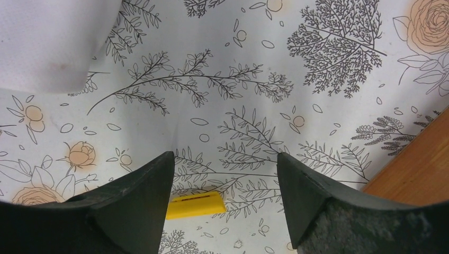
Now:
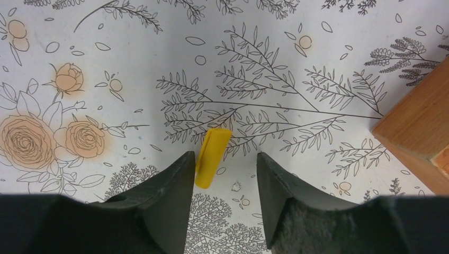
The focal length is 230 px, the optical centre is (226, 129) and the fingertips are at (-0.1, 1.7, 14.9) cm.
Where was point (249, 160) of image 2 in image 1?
[250, 220]
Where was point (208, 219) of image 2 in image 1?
out of view
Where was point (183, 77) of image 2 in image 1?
[189, 152]
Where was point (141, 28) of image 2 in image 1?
[149, 111]
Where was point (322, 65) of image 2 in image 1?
[314, 140]
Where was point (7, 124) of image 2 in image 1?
[21, 195]
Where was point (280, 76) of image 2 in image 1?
[277, 150]
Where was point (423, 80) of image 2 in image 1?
[403, 151]
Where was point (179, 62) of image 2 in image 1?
[184, 140]
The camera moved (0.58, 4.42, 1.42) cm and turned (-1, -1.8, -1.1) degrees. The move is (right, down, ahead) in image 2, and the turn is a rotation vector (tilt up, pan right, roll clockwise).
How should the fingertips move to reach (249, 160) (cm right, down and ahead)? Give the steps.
In image 1: (250, 220)
Lens distortion: small
With the camera's turn undone = (250, 220) rotated by (1, 1.8, 1.1) degrees = (255, 216)
Shift in y = 216 - 160 = 56 px
Pixels from centre = 216 - 129 = 87 px
Depth = (focal length × move down - pixels from centre × move ahead) / shift = (230 × 4.42 - 87 × 1.42) / 56 = (1016.6 - 123.54) / 56 = 893.06 / 56 = 15.9 cm
Right of the camera = (x - centre x) × depth / focal length = (249 - 226) × 15.9 / 230 = 1.6 cm
Down from the camera = (y - centre y) × depth / focal length = (160 - 129) × 15.9 / 230 = 2.1 cm
From the fingertips = (right, down, depth) - fingertips = (1.6, 2.1, 15.9) - (-0.1, 1.7, 14.9) = (1.7, 0.4, 1.0) cm
Between the fingers? maybe
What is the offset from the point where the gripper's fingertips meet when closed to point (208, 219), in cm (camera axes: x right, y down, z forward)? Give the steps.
In image 1: out of view, so can't triangulate
Depth by eye ≈ 16.7 cm
Right of the camera = (x - centre x) × depth / focal length = (208 - 226) × 16.7 / 230 = -1.3 cm
Down from the camera = (y - centre y) × depth / focal length = (219 - 129) × 16.7 / 230 = 6.5 cm
From the fingertips = (right, down, depth) - fingertips = (-1.3, 6.5, 16.7) - (-0.1, 1.7, 14.9) = (-1.2, 4.8, 1.8) cm
Between the fingers? no
